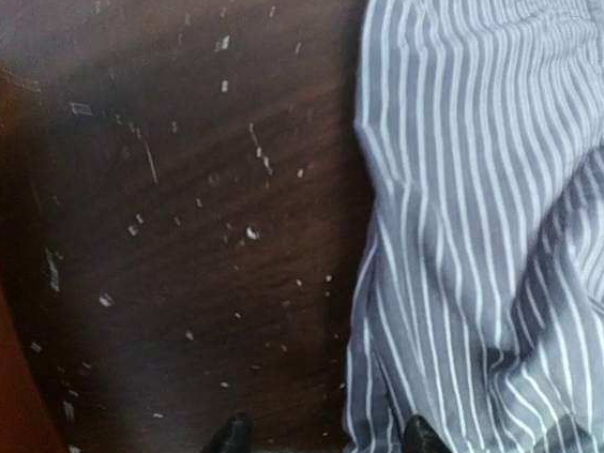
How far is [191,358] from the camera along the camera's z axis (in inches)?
4.40

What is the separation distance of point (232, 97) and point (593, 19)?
172 millimetres

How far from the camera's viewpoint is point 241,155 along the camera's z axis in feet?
0.38

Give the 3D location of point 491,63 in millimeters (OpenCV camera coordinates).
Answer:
(70, -63, 114)

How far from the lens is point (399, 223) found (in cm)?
10.9

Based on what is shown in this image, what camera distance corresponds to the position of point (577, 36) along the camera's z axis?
0.372 ft

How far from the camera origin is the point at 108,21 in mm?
123

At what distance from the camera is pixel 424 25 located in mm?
116

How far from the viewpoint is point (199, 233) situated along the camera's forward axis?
11.4 centimetres

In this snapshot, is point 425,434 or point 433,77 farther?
point 433,77

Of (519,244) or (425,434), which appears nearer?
(425,434)

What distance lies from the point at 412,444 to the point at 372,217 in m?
0.07

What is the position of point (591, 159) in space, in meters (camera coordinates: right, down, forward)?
(0.114, -0.029, 0.109)

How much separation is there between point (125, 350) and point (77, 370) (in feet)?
0.09

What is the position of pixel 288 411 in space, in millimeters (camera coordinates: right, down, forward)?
(-5, 61, 109)

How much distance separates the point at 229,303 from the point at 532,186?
0.11 m

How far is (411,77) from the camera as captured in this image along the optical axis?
0.377 ft

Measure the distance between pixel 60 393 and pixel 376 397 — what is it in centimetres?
12.4

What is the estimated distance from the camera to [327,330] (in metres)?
0.11

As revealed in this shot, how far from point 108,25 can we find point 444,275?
164mm

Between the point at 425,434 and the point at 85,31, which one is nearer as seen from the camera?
the point at 425,434
